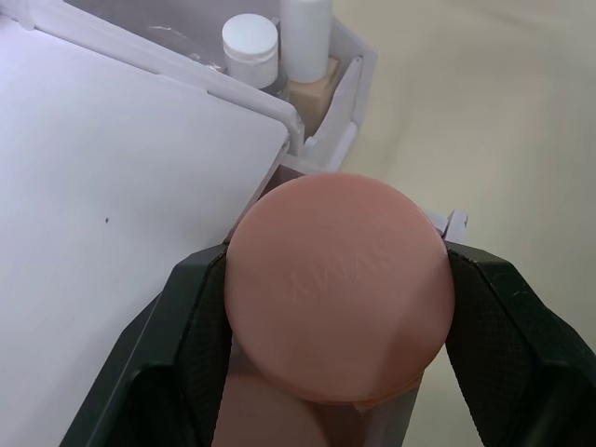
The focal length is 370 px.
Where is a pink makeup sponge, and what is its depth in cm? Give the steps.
Location: (340, 283)
Edge pixels: (339, 173), (339, 402)
Apparent size = 402 - 173 = 229 px
True size ≈ 5.1 cm
Depth = focal length · true size / apparent size = 370 · 5.1 / 229 = 8.2 cm
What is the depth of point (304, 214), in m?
0.09
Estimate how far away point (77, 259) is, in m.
0.10
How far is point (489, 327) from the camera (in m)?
0.07
